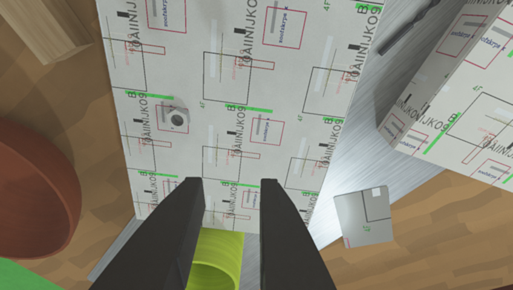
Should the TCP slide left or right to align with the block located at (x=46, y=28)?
left

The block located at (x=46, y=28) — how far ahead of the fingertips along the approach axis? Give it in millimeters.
~91 millimeters

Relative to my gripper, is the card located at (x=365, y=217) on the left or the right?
right

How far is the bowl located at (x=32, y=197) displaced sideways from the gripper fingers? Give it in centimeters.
23.2 centimeters left

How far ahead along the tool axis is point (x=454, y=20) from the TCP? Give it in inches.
~4.0 inches

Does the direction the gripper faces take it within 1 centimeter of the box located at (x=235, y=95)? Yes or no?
no

